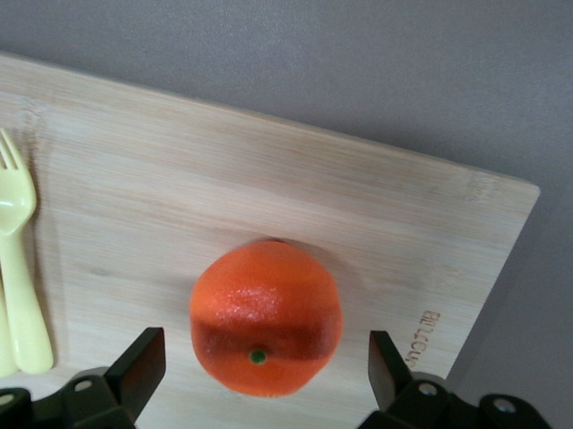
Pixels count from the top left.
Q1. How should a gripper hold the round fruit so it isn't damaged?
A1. Gently, around its sides, without squeezing hard.

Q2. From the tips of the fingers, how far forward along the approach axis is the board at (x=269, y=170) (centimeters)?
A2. 2.2

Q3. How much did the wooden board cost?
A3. I can't tell that from the photo.

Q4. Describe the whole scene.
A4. An orange fruit with a green stem spot sits on a light wooden board, between two black gripper fingers. A pale yellow fork lies at the left, next to another pale yellow item that is only partly in view. The board rests on a plain grey surface.

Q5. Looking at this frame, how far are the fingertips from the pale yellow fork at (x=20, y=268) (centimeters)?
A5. 15.2

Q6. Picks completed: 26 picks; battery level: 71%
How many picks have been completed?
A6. 26 picks

